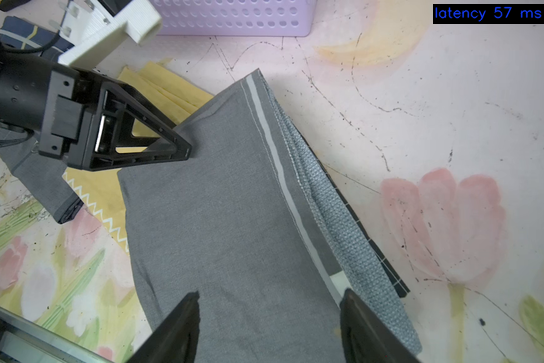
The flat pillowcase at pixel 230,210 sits 12.2cm from the gripper's fingertips.
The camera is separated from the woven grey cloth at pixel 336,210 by 18.8cm.
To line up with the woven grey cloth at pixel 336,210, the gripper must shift right.
